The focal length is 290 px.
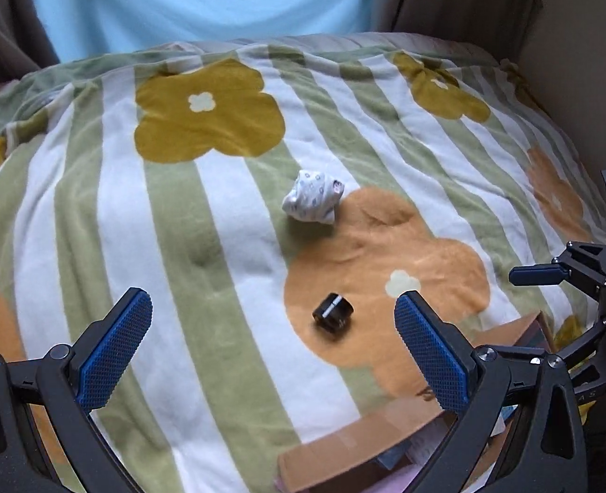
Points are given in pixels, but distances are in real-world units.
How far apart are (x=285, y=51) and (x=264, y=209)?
0.397 metres

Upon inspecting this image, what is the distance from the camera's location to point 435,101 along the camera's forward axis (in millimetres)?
543

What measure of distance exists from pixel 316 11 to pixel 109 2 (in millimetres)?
668

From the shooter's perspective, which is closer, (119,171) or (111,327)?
(111,327)

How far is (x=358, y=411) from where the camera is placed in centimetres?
28.2

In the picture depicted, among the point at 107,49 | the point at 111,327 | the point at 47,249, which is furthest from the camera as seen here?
the point at 107,49

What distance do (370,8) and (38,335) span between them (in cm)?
117.9

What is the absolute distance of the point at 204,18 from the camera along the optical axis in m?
0.636

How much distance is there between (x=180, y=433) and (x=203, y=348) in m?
0.106

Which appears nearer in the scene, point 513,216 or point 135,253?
point 135,253

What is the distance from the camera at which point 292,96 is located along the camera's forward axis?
1.559 ft

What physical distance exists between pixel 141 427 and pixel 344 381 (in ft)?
0.760

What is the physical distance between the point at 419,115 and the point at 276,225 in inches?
15.58

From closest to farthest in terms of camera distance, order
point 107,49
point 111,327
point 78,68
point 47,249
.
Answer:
point 111,327 < point 47,249 < point 78,68 < point 107,49

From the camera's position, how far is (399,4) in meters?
0.673

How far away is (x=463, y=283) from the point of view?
14.35 inches

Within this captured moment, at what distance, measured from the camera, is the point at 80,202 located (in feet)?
0.989

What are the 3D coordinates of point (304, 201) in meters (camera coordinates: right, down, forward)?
(0.002, -0.052, 0.334)

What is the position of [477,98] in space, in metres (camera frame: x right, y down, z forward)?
(0.471, -0.364, 0.586)

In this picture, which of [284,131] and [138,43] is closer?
[284,131]

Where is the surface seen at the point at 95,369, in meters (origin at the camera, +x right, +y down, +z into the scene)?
(-0.061, 0.040, 0.066)

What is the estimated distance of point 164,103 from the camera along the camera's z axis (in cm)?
41.9

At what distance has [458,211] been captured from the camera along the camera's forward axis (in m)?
0.420
